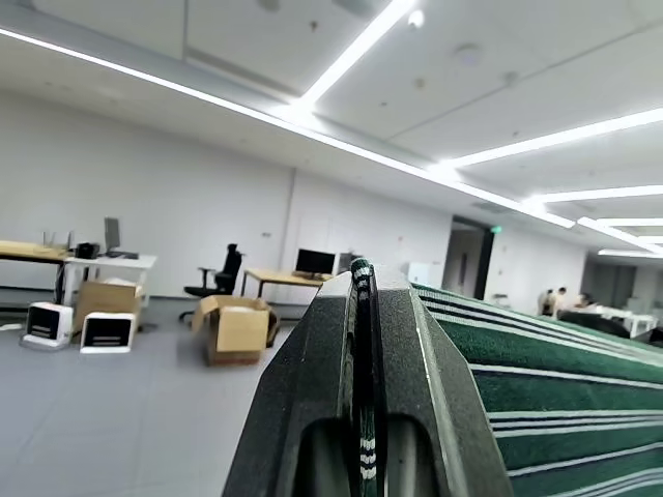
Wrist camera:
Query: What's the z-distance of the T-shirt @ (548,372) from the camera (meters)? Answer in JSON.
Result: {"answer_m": 0.145}
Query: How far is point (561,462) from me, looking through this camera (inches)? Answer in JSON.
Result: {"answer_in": 5.9}
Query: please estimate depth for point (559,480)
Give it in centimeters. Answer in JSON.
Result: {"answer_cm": 15.0}
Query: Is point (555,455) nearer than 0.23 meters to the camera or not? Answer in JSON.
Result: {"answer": true}
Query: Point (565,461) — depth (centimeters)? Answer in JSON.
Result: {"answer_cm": 15.0}
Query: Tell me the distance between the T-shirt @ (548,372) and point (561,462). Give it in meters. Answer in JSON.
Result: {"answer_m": 0.046}
